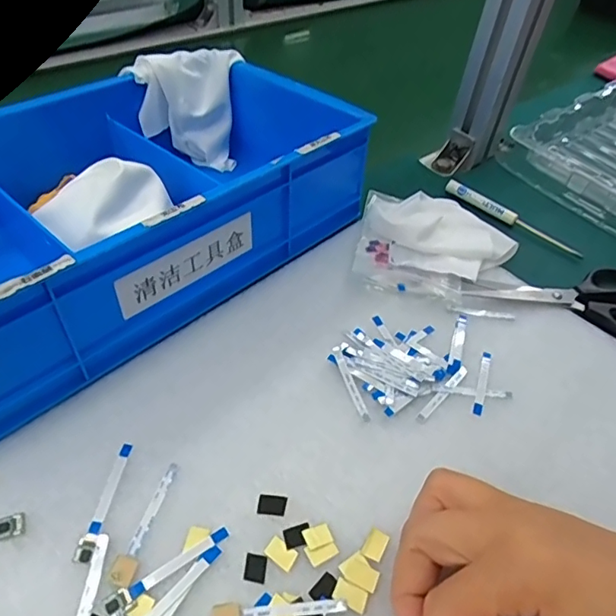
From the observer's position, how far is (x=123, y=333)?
308mm

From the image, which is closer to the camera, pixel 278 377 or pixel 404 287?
pixel 278 377

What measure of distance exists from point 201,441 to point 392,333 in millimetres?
143

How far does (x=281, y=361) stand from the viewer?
0.326m

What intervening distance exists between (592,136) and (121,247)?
1.743 ft

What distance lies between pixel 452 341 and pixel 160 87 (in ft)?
1.061

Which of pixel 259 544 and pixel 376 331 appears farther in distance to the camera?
pixel 376 331

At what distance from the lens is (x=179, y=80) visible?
44.7 centimetres

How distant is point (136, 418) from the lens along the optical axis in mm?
289

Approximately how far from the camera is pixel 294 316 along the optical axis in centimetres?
34.9

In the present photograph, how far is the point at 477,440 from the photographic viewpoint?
30.0 centimetres

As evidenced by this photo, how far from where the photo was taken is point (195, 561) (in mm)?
242

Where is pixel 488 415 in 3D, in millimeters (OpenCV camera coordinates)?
(109, 65, 310)

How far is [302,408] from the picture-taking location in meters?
0.305

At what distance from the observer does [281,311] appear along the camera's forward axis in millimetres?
352

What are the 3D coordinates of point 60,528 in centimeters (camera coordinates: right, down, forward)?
(-11.9, 10.6, 24.7)

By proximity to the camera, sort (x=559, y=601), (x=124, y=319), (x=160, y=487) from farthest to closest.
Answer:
(x=124, y=319) → (x=160, y=487) → (x=559, y=601)

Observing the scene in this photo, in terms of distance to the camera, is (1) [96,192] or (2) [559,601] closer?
(2) [559,601]

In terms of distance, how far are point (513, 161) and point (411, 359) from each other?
29.1 centimetres

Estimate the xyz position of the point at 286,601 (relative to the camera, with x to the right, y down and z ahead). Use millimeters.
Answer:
(-10, 133, 234)

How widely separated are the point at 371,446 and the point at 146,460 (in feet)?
0.406

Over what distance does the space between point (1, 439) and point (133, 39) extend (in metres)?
0.619

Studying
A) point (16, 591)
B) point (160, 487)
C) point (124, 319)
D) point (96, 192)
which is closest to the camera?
point (16, 591)
